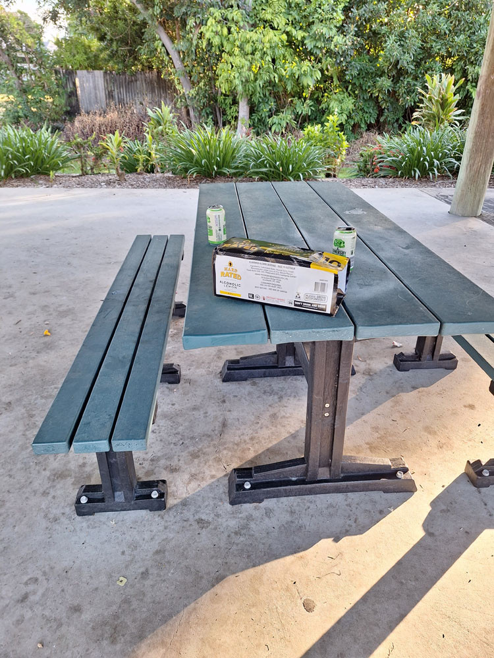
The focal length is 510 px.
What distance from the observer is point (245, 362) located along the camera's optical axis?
2.82m

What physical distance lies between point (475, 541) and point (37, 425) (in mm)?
1938

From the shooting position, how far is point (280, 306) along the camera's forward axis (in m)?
1.64

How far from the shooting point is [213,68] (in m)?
12.6

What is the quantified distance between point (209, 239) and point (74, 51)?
55.1 ft

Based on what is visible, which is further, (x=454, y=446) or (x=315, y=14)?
(x=315, y=14)

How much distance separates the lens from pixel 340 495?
2.04 meters

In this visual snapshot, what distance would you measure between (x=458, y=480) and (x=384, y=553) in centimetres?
53

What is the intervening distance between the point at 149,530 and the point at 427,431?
1.33 metres

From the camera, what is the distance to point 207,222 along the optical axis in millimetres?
2176

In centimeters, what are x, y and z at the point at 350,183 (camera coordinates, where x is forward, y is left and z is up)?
(684, -140, 196)

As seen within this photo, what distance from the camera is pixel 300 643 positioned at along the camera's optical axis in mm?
1493

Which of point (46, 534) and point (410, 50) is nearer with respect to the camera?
point (46, 534)

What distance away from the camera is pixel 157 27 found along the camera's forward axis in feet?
41.4

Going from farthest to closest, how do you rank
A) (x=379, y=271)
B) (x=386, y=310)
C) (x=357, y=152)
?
(x=357, y=152), (x=379, y=271), (x=386, y=310)

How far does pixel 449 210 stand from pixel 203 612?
5126 millimetres

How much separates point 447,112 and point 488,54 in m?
3.19

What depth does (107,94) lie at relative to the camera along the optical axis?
46.7ft

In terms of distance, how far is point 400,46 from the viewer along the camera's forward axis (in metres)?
11.9

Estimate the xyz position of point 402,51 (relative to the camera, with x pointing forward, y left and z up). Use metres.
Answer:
(11.82, -3.64, 6.49)

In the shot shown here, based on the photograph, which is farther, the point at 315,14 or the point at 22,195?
the point at 315,14

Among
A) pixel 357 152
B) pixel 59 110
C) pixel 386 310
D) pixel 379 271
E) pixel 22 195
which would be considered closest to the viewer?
pixel 386 310

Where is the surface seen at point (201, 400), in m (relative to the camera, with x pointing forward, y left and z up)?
(2.63, 0.23, -0.37)
